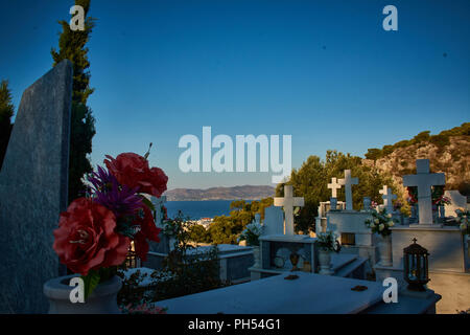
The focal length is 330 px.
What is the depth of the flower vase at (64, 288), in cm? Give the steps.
Opposite edges: (43, 290), (120, 290)
True size ~ 35.2 cm
Size in the image = 120 - 43 = 77 px
Depth = focal length * true size / size in the image = 330 * 35.2 / 77 = 150.9 cm
